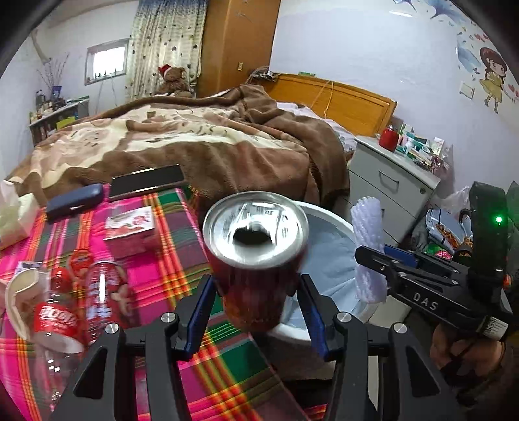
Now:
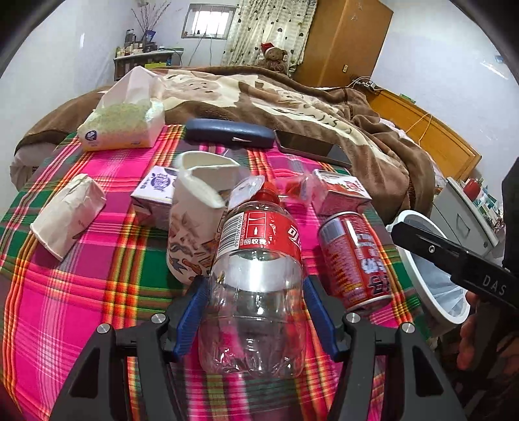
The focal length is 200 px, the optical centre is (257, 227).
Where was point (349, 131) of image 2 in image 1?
[225, 133]
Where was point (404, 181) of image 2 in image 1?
[302, 160]
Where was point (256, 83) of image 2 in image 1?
[148, 113]
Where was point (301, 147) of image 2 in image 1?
[127, 189]
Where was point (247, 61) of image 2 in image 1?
[148, 89]
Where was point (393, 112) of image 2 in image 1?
[295, 92]
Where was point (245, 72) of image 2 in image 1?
[138, 105]
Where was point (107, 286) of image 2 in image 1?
out of view
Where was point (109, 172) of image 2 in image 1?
[11, 266]
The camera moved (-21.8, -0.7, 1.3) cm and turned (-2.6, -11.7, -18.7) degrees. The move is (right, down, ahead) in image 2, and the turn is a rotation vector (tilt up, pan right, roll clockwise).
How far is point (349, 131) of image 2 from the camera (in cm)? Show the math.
Match in image 1: (225, 133)
Lens distortion: too large to triangulate
Estimated depth ≈ 65.0 cm
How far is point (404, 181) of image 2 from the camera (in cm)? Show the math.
Match in image 1: (302, 160)
Lens distortion: too large to triangulate
Estimated depth ≈ 64.5 cm
